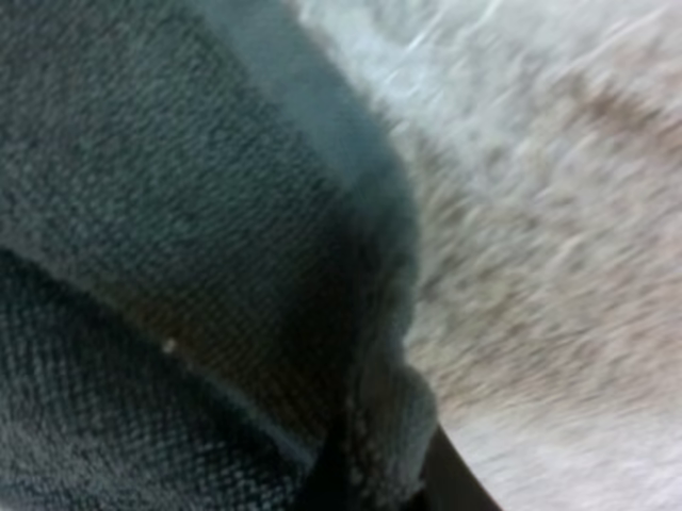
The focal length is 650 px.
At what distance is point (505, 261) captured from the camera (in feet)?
0.456

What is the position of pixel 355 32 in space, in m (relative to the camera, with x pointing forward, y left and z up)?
(0.118, -0.001, 0.042)

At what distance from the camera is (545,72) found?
0.117 m

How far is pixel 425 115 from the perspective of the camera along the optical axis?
126 millimetres

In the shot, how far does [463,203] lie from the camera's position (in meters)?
0.134

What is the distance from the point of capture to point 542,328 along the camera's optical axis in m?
0.146

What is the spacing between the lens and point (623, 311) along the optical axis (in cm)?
14.0

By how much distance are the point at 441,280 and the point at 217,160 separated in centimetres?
5.5

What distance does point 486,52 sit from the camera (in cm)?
11.8

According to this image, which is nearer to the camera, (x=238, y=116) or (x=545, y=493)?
(x=238, y=116)

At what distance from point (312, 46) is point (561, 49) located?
0.145ft

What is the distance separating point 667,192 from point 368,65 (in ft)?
0.204

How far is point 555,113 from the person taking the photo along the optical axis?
0.121m

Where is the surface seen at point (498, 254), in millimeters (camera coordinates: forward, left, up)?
(139, -32, 2)

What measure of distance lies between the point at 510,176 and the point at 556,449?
0.249 feet

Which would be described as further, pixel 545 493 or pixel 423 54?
pixel 545 493

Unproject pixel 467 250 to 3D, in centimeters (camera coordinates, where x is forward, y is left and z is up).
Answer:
(14.0, -2.5, 0.3)

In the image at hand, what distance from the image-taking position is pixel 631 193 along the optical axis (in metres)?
0.126

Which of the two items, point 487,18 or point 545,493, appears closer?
point 487,18

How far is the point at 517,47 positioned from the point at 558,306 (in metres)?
0.057
